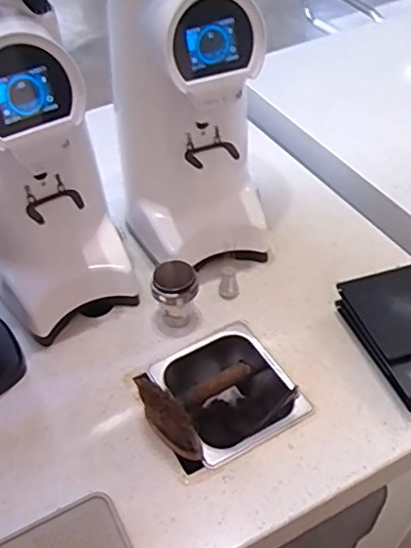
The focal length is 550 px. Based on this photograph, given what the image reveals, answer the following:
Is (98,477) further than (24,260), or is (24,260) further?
(24,260)

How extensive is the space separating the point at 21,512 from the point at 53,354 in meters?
0.22

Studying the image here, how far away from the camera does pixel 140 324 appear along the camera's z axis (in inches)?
31.20

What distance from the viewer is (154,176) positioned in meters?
0.82

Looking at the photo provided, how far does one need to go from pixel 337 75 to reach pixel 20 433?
1.06 metres

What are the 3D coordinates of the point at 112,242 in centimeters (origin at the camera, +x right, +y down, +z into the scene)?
(-13.3, -4.5, 78.8)

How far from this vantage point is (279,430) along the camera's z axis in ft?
2.21

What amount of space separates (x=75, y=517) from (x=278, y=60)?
1.08 metres

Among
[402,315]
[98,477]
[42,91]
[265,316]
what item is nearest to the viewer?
[42,91]

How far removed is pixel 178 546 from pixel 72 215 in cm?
45.7

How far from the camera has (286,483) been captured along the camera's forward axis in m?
0.63

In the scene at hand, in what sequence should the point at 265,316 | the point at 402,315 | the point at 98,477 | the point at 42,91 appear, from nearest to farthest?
the point at 42,91 → the point at 98,477 → the point at 402,315 → the point at 265,316

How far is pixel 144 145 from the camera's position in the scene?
80.1 centimetres

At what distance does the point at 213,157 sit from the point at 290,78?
574mm

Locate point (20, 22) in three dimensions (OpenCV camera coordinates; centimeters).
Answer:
(-19.5, -26.4, 58.4)

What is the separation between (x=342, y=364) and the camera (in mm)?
743

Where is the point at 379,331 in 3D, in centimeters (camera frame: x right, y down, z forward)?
(21.8, 7.2, 70.5)

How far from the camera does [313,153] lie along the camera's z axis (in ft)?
3.50

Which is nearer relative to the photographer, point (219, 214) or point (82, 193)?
point (82, 193)

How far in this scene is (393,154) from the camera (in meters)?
1.07

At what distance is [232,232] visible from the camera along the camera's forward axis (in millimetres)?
829

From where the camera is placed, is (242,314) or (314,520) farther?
(242,314)

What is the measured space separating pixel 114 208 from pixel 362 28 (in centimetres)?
93.7
